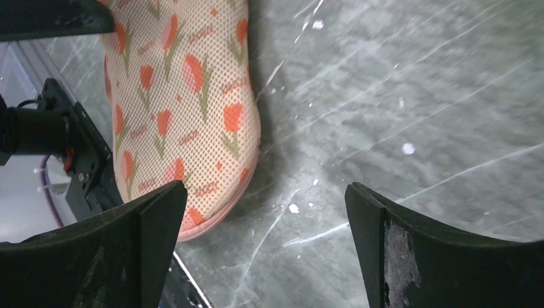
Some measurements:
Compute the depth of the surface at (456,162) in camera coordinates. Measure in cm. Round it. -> 16 cm or so.
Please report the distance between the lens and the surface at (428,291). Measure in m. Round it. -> It's roughly 0.07 m from the lens.
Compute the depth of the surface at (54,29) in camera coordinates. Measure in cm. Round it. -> Around 17 cm.
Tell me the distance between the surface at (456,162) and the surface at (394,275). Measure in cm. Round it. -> Just about 11 cm.
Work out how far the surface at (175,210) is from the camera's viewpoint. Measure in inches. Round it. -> Looks like 5 in.
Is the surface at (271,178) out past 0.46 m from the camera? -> No.
